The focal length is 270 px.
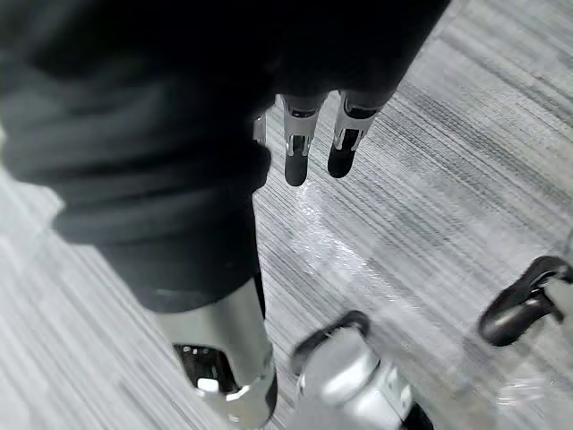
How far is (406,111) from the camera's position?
1.828 feet

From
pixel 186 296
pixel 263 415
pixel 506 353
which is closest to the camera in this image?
pixel 186 296

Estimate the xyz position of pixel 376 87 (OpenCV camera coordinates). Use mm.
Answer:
(23, -32, 63)

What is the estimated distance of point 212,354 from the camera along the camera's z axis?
0.306 ft

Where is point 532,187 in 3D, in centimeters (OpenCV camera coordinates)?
(46.6, -6.8, 49.7)

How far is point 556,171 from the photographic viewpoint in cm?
49.4

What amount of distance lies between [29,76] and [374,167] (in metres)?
0.579

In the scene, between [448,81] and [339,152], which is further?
[448,81]

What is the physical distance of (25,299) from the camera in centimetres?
72.8

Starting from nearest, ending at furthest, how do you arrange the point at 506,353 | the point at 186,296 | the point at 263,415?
the point at 186,296 → the point at 263,415 → the point at 506,353

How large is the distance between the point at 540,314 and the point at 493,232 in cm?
15.5

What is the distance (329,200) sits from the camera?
1.882 ft

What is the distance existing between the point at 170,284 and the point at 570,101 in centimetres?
75.6

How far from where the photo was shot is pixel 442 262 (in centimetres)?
52.1

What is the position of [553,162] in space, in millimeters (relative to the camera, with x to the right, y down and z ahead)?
(508, -114, 496)

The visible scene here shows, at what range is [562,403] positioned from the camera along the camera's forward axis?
472 millimetres

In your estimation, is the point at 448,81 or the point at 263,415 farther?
the point at 448,81

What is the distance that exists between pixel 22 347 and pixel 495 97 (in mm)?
1260

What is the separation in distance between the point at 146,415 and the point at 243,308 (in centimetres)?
72.7

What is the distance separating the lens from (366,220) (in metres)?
0.552

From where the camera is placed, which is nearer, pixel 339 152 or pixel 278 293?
pixel 339 152

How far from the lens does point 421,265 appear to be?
52.5 centimetres

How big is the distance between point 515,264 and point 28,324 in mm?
1141
